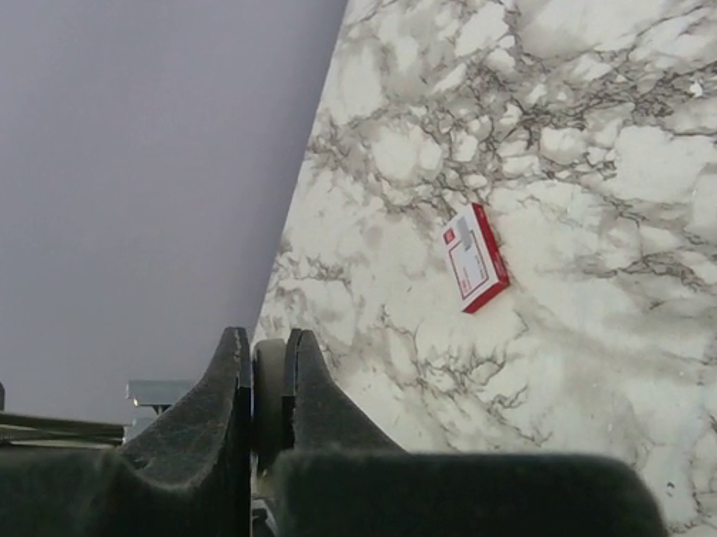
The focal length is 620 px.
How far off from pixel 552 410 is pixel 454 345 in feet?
0.312

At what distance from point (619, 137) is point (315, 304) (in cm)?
34.7

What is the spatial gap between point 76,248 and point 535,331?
512 millimetres

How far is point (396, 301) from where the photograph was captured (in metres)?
0.513

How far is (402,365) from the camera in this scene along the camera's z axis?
488mm

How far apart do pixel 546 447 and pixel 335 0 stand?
595 mm

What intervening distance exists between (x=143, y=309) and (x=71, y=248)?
0.110m

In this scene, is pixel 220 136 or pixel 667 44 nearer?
pixel 667 44

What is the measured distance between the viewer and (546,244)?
0.392m

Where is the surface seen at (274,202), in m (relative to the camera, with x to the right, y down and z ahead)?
(-0.106, -0.082, 0.768)

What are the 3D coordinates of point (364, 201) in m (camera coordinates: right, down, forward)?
(0.004, -0.064, 0.590)

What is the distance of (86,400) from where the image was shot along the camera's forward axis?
71.0 centimetres

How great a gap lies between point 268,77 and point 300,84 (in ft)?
0.135

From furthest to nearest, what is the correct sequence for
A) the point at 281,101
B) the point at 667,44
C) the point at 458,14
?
the point at 281,101, the point at 458,14, the point at 667,44

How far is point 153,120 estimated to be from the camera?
0.679 meters

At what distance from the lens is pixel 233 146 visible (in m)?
0.728

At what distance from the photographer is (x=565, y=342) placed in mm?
367

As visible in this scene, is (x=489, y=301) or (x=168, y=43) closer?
(x=489, y=301)

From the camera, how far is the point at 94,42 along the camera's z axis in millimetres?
634

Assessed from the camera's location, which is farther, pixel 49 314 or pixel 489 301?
pixel 49 314

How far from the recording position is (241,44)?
709 mm

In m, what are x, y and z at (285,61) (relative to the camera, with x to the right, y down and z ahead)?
(-0.088, -0.249, 0.738)

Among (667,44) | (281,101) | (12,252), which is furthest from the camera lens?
(281,101)
